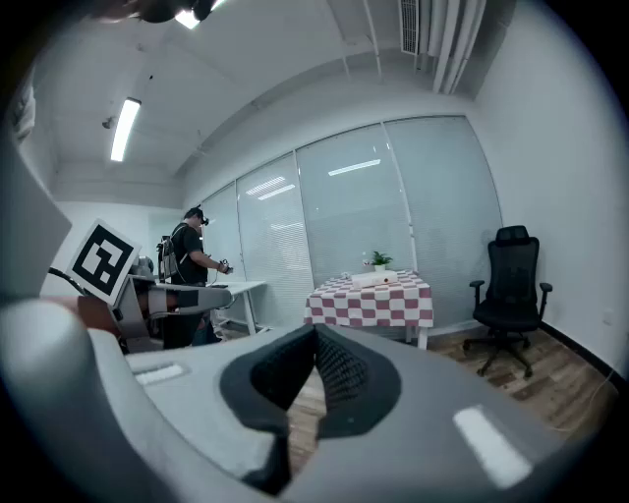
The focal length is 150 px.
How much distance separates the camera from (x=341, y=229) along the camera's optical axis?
152.9 cm

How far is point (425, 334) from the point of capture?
794mm

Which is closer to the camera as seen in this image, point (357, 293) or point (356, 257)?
point (357, 293)

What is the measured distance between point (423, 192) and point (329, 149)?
1.114 m

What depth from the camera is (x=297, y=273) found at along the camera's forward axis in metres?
1.745

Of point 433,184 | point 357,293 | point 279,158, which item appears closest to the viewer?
point 357,293

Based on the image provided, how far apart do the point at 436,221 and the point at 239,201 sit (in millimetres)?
2548

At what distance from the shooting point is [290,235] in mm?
1757

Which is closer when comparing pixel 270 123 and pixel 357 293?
pixel 357 293

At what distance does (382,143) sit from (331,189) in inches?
29.70

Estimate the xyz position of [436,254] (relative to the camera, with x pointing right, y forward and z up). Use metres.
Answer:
(1.152, 1.178, -0.053)

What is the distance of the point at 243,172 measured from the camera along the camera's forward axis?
6.643 ft

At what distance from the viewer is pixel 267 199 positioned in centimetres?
187.7

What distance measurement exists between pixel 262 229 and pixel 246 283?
31.82 inches

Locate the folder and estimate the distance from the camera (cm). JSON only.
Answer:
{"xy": [374, 280], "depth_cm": 98.3}

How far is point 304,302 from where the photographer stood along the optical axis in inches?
68.28

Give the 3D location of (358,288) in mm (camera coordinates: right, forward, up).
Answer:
(303, 1008, -276)

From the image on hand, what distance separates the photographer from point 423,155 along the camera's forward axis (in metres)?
1.160
